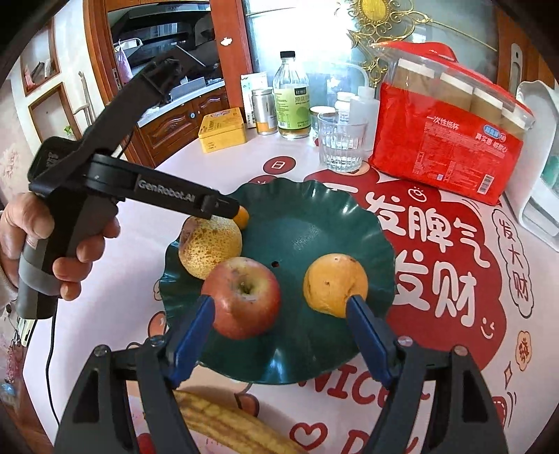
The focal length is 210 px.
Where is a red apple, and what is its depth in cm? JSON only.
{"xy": [244, 296], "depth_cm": 14.6}
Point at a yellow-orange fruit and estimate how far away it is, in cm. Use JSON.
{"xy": [335, 282], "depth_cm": 15.1}
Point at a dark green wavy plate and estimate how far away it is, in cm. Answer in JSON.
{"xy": [307, 224], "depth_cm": 25.1}
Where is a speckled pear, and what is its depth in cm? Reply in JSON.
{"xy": [210, 246], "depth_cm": 18.2}
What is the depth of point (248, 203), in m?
0.274
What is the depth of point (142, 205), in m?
0.338
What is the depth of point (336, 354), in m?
0.145
